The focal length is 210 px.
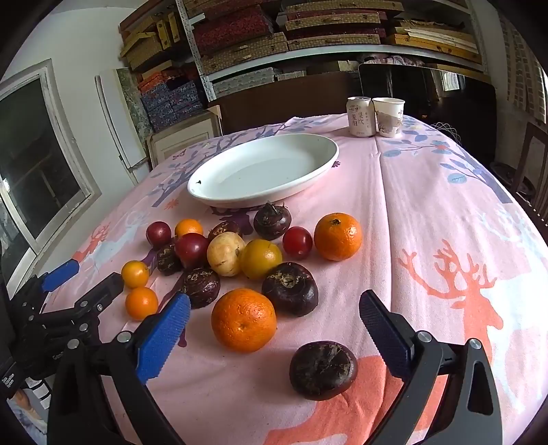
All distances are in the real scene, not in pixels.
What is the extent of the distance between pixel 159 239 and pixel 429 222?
0.336 m

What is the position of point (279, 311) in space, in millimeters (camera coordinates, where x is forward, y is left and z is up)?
(155, -3, -60)

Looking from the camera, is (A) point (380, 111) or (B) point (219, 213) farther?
(A) point (380, 111)

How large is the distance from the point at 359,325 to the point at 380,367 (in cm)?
3.7

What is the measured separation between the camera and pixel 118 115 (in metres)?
1.023

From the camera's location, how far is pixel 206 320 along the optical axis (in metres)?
0.172

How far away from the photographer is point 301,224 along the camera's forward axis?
0.792 ft

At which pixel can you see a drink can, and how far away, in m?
(360, 115), 0.376 m

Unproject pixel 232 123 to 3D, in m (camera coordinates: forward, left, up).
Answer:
(1.183, 0.274, 0.691)

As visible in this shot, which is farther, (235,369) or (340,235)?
(340,235)

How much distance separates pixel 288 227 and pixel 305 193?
7.6cm

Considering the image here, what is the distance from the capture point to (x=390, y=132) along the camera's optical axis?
368 mm

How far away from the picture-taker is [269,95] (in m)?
1.048

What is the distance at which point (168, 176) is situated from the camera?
0.516 metres

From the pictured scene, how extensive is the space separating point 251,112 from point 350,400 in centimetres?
134.4

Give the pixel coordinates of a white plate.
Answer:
[322,164]

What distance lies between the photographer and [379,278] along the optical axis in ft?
0.524

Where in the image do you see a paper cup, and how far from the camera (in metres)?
(389, 116), 0.345 metres

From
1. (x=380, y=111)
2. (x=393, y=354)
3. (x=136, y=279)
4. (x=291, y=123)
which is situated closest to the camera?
(x=393, y=354)

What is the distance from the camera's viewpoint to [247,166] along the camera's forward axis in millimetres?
391
